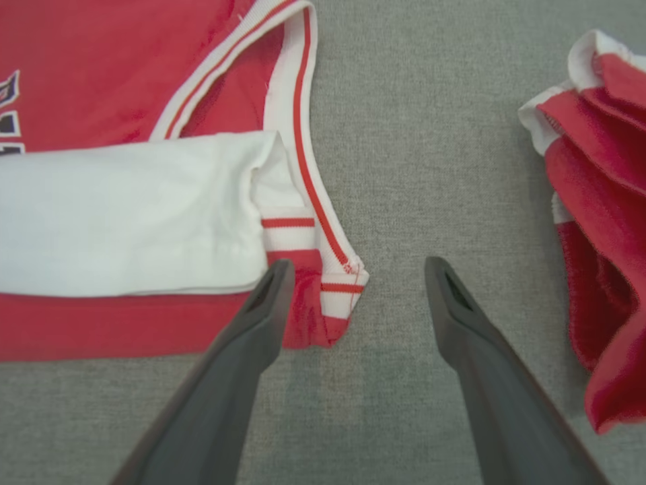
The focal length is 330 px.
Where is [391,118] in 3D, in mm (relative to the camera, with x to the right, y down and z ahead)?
(35, -63, 165)

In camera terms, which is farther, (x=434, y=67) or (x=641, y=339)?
(x=434, y=67)

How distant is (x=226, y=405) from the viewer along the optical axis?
0.067m

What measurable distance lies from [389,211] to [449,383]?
7.7 cm

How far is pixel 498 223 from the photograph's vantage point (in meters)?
0.147

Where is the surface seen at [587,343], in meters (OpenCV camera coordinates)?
(0.107, 0.041, 0.125)

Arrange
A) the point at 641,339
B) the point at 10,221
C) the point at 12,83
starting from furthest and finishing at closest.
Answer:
the point at 12,83
the point at 10,221
the point at 641,339

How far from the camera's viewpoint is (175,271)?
0.117 metres

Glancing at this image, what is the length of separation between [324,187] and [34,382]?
14.6cm

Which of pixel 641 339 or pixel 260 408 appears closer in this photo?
pixel 641 339

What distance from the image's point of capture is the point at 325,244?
0.142 metres

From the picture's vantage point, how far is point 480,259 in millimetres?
143

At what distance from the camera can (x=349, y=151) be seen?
160 mm

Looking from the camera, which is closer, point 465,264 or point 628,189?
point 628,189

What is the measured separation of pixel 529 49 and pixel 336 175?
5.44 inches

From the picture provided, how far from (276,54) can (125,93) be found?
0.077 meters

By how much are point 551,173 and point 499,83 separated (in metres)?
0.071

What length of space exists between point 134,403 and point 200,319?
0.048 m

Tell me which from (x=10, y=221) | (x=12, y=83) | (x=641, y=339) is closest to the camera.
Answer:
(x=641, y=339)

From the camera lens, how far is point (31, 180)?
0.399 ft

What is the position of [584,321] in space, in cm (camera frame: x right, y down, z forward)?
(10.8, 3.3, 12.8)

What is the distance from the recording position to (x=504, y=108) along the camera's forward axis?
6.50 inches

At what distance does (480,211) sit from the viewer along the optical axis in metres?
0.149
